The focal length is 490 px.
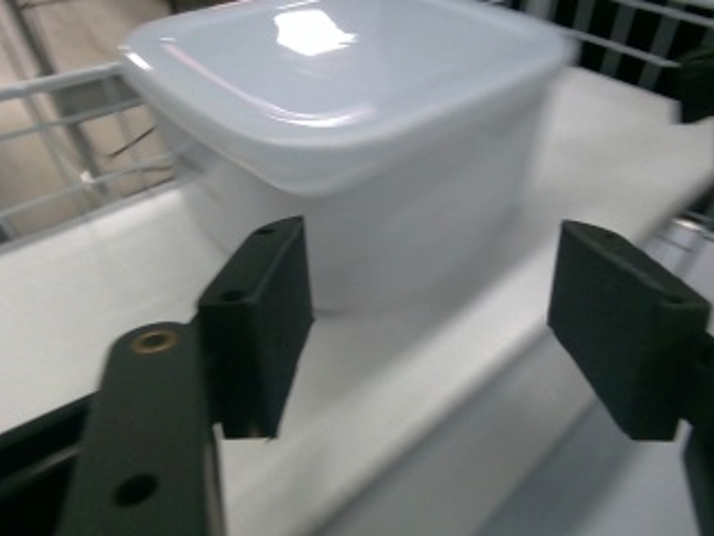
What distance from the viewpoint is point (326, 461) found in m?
0.123

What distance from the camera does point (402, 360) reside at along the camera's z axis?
0.472 ft

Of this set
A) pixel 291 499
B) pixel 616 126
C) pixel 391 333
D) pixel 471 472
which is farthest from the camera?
pixel 471 472

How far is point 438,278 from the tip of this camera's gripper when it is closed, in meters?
0.061

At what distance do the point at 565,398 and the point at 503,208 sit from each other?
21.1 centimetres

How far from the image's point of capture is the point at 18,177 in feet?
5.622

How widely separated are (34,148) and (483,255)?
210.2cm

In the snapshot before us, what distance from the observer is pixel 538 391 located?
0.339 m

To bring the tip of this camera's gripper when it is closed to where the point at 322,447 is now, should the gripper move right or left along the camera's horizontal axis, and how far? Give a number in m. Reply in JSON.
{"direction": "left", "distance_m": 0.028}

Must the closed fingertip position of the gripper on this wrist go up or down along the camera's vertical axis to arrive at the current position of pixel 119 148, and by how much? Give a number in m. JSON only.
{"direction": "up", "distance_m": 0.421}

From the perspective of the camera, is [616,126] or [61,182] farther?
[61,182]

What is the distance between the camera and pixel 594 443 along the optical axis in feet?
1.063

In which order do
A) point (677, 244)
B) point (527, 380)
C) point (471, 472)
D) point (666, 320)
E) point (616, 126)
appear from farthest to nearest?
point (677, 244) → point (527, 380) → point (471, 472) → point (616, 126) → point (666, 320)

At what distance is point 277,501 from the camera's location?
0.382 ft

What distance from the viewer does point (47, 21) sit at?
2.574 metres

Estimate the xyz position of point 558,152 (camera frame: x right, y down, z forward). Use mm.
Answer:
(98, -56, 227)

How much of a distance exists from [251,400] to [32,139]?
2.211 m

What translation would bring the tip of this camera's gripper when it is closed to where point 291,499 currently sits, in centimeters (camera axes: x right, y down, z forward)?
(-3.5, 5.3, 0.6)

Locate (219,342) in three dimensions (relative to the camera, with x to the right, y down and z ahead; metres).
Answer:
(-0.021, 0.012, 0.077)

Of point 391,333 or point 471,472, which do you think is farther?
point 471,472

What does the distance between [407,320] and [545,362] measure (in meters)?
0.242

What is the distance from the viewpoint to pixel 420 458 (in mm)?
309

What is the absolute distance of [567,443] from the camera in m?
0.325

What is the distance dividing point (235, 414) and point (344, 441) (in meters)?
0.052

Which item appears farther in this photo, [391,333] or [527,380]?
[527,380]

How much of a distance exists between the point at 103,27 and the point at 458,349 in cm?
296.0

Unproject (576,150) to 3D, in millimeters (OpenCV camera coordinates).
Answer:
(107, -57, 228)
